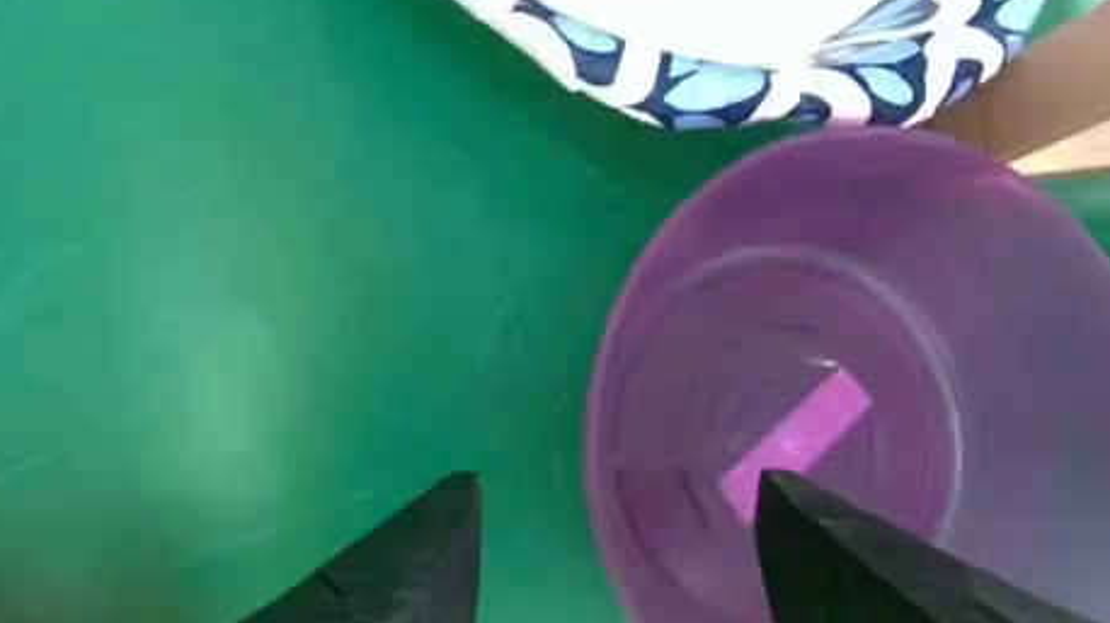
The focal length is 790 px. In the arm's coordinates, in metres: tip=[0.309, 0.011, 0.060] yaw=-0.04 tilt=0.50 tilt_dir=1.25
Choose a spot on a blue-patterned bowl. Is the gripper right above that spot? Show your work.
Blue-patterned bowl: at (941, 32)
Where the gripper would land: (584, 506)
Offset right in the image ~ 0.065 m
Offset up in the image ~ 0.090 m
Image right, in the arm's axes = (cos(yaw), sin(yaw)) = (cos(-0.04), sin(-0.04)) = (0.999, -0.040)
Image up, in the arm's axes = (-sin(yaw), cos(yaw)) = (0.040, 0.999)
Move = offset right * image right + offset up * image up = 0.065 * (0.999, -0.040) + 0.090 * (0.040, 0.999) = (0.069, 0.087) m
New position = tip + move = (0.309, 0.011) + (0.069, 0.087) = (0.378, 0.098) m
Distance to move = sqrt(0.069**2 + 0.087**2) = 0.111 m
Lined up (within 0.02 m)? 0.111 >= 0.02, so no
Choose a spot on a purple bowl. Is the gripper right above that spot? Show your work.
Purple bowl: at (876, 338)
Where the gripper would land: (584, 506)
Offset right in the image ~ 0.064 m
Offset up in the image ~ 0.036 m
Image right, in the arm's axes = (cos(yaw), sin(yaw)) = (cos(-0.04), sin(-0.04)) = (0.999, -0.040)
Image up, in the arm's axes = (-sin(yaw), cos(yaw)) = (0.040, 0.999)
Move = offset right * image right + offset up * image up = 0.064 * (0.999, -0.040) + 0.036 * (0.040, 0.999) = (0.065, 0.033) m
New position = tip + move = (0.309, 0.011) + (0.065, 0.033) = (0.374, 0.044) m
Distance to move = sqrt(0.065**2 + 0.033**2) = 0.073 m
Lined up (within 0.02 m)? 0.073 >= 0.02, so no
